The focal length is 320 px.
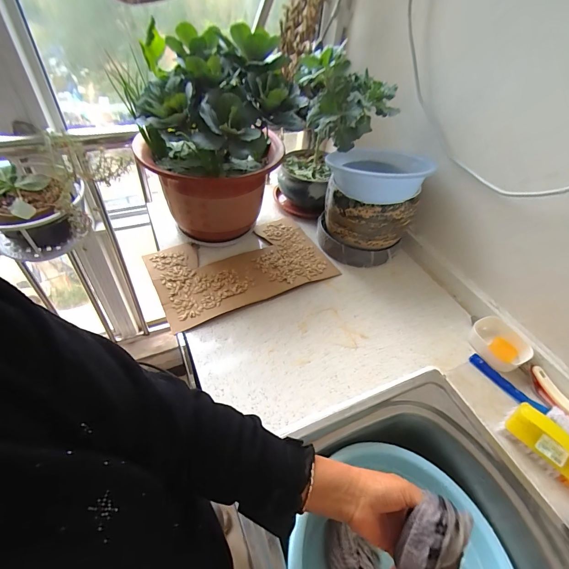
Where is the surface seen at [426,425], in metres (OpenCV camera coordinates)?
(0.248, 0.246, 0.565)

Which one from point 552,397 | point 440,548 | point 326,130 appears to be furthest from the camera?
point 326,130

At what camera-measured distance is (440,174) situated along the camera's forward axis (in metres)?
0.73

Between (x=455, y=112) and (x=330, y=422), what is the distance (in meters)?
0.67

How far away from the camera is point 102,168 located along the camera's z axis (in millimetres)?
744

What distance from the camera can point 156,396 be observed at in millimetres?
300

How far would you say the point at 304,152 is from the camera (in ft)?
3.23

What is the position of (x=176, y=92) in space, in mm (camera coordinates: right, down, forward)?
(-193, -344, 580)

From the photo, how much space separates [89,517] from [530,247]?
0.74 meters

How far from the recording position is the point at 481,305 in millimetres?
715

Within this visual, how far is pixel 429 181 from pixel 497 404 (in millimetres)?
495

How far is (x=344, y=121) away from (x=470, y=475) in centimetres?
70.9

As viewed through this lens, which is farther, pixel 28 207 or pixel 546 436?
pixel 28 207

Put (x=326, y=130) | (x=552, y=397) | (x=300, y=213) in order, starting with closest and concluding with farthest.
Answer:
(x=552, y=397) < (x=326, y=130) < (x=300, y=213)

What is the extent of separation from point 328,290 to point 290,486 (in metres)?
0.46

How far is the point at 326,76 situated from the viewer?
705 millimetres

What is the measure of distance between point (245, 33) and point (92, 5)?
32.3 centimetres

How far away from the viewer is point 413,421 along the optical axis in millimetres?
572

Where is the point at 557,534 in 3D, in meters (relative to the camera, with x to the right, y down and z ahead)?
(0.386, 0.353, 0.458)

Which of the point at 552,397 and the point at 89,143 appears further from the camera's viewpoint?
the point at 89,143

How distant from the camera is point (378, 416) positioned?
56.7 centimetres

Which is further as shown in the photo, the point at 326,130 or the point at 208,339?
the point at 326,130

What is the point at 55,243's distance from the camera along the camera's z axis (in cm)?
71.1
